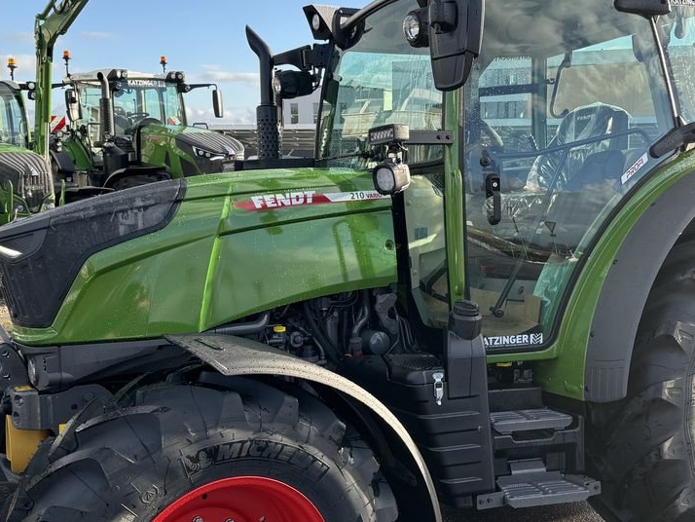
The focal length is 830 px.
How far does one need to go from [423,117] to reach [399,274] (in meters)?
0.60

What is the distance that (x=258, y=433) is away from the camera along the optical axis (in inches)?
96.4

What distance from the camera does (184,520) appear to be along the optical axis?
99.6 inches

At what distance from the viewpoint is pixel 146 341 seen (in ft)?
9.46

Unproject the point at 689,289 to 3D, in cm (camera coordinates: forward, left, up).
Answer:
(306, -128, -11)

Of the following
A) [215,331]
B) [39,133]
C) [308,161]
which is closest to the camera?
[215,331]

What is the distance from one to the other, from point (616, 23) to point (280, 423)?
2.03 meters

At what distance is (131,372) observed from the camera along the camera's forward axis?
296 centimetres

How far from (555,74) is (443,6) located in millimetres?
794

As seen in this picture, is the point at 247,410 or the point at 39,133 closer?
the point at 247,410

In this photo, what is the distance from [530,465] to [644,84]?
159cm

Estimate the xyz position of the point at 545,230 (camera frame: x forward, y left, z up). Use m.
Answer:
(3.24, -0.78, 0.12)

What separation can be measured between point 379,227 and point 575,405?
105 cm

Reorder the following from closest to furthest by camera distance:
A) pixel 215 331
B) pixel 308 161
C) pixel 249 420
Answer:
pixel 249 420 → pixel 215 331 → pixel 308 161

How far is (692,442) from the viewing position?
303 centimetres

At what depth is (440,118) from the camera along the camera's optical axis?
302cm

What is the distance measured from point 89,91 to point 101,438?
12760 millimetres

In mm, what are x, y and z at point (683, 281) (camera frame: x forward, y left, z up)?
(3077, -1263, -79)

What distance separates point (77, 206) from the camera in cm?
300

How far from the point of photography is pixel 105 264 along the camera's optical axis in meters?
2.85

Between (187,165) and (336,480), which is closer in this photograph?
(336,480)

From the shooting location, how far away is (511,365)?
3335mm
